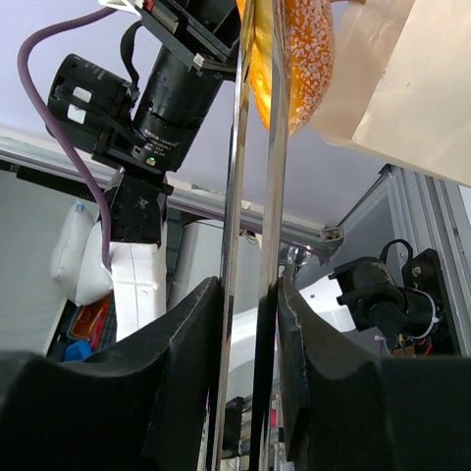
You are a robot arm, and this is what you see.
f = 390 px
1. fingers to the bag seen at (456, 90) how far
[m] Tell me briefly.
Close to 0.142 m.
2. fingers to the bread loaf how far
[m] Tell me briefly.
Close to 0.112 m.
